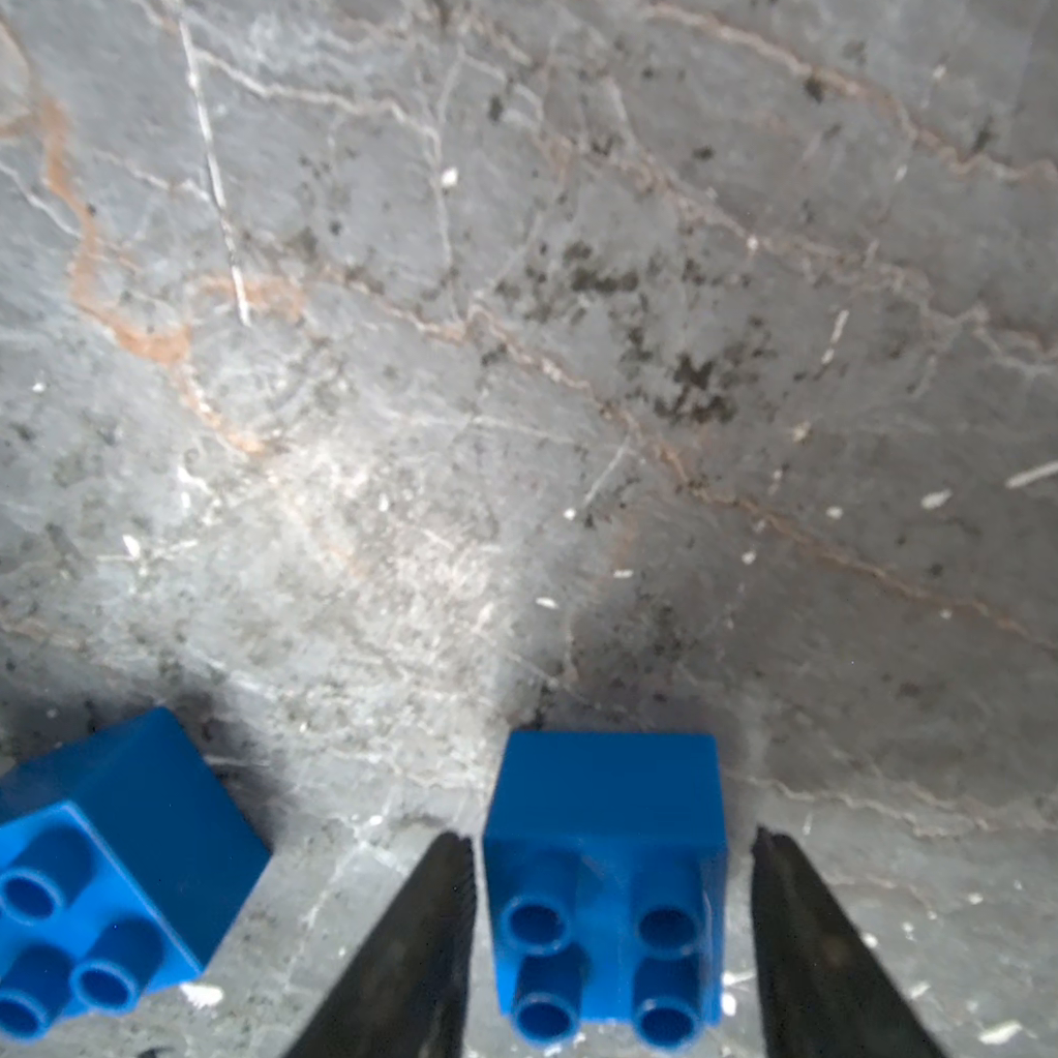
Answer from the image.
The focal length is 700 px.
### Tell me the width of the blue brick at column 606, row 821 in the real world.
30 millimetres.

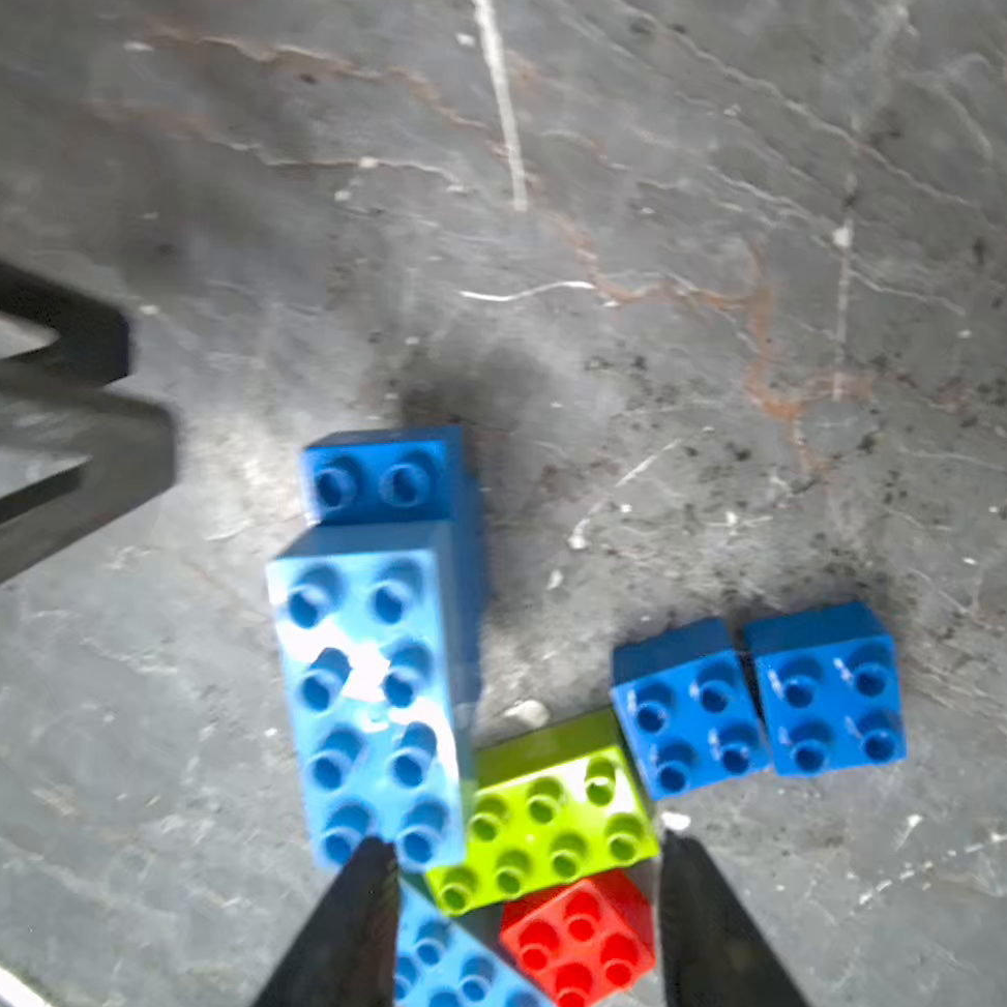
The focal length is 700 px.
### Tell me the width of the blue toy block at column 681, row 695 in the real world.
32 millimetres.

